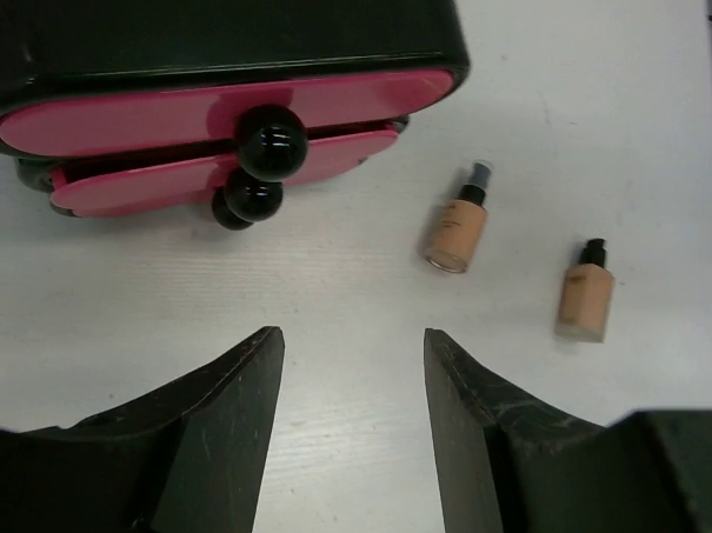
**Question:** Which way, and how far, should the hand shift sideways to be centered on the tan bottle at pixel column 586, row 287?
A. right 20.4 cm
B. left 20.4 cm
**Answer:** A

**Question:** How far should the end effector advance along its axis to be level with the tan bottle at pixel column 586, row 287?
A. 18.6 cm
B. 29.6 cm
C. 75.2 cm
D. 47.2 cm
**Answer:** A

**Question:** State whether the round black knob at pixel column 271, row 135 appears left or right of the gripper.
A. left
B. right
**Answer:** A

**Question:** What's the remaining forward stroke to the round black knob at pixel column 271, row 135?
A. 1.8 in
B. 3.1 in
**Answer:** B

